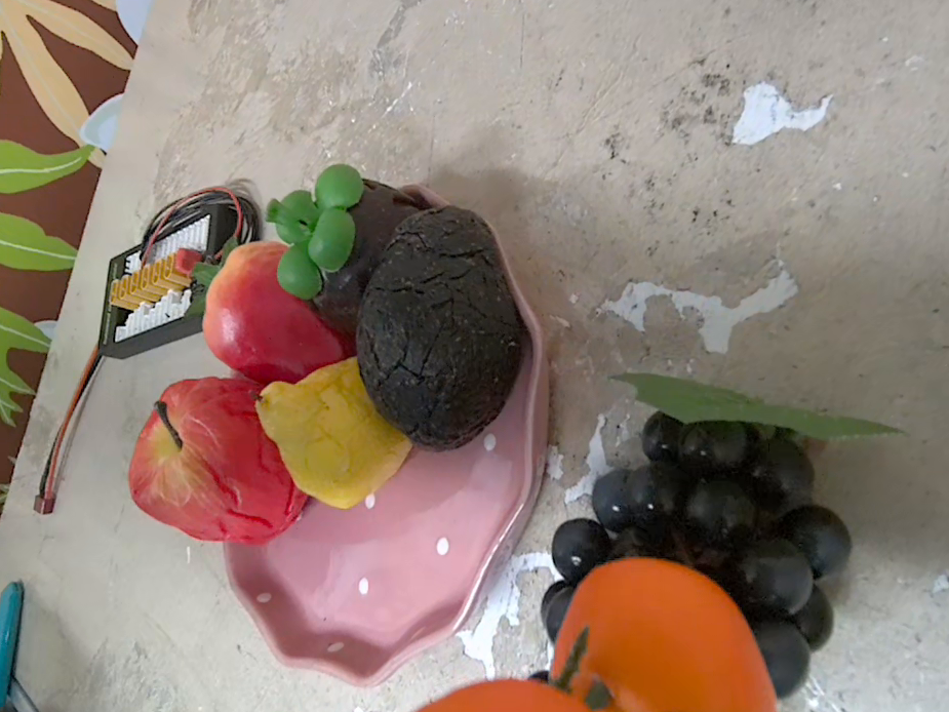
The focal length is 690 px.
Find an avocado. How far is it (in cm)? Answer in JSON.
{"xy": [441, 333], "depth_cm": 22.6}
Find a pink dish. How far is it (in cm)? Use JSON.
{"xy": [366, 582], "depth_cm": 29.3}
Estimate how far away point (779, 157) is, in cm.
23.1
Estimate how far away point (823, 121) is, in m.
0.22
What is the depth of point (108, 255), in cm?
54.3
